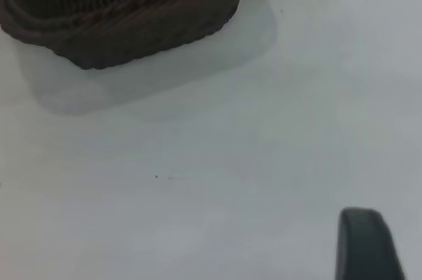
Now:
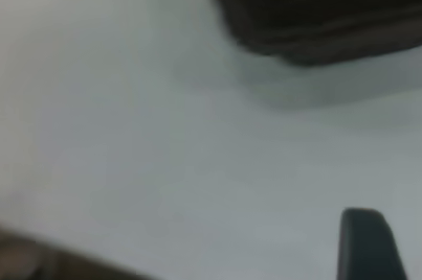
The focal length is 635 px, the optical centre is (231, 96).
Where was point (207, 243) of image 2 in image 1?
[11, 259]
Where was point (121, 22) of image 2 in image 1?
out of view
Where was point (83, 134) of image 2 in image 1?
out of view
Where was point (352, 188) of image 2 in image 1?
[157, 176]
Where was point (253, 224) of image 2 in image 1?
[60, 229]
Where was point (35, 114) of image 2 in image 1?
out of view
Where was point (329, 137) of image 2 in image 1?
[130, 132]
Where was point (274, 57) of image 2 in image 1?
[66, 64]
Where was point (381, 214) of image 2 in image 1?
[188, 195]
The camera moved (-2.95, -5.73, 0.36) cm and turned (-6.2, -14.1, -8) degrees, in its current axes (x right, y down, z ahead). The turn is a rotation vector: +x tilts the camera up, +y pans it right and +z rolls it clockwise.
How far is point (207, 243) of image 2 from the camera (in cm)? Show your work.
In image 1: (11, 259)
Lens distortion: small
Without the rotation = (11, 259) rotated by (6.2, 14.1, 8) degrees = (163, 161)
Shift in y = 161 - 243 = -82 px
Pixels from centre = 161 - 96 = 65 px
Depth = (focal length · move down - pixels from centre · move ahead) / shift = (635 · (-5.73) - 65 · 0.36) / (-82) = (-3638.55 - 23.4) / (-82) = -3661.95 / (-82) = 44.7 cm
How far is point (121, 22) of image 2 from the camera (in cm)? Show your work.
In image 1: out of view, so can't triangulate
Depth by eye ≈ 52.3 cm
